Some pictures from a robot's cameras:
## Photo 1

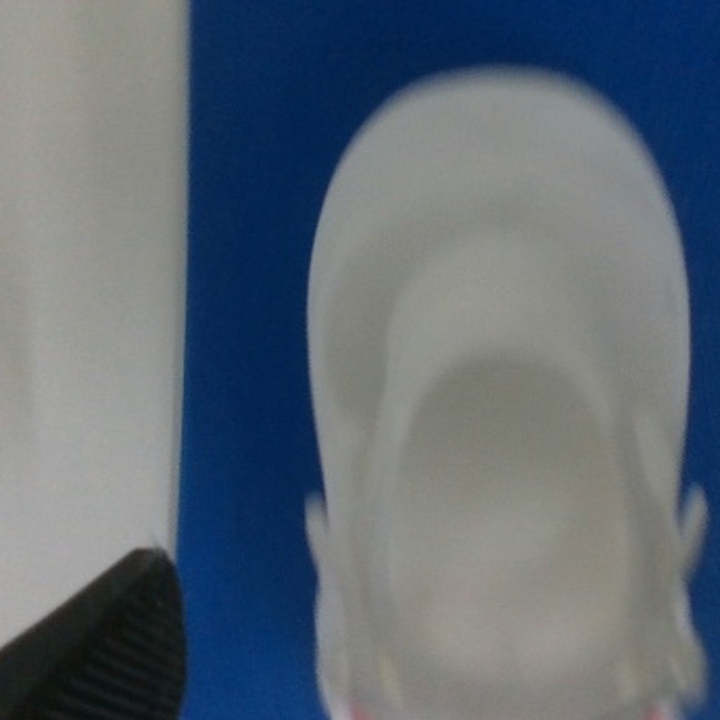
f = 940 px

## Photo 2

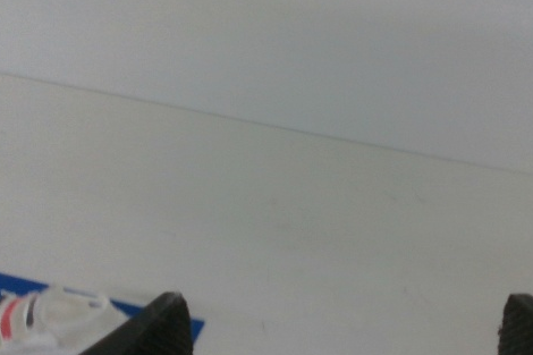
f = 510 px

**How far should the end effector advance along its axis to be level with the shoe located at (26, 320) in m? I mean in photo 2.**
around 0.202 m

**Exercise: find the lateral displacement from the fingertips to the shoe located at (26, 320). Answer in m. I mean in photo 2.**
left: 0.210 m

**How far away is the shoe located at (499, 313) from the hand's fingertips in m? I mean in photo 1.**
around 0.044 m

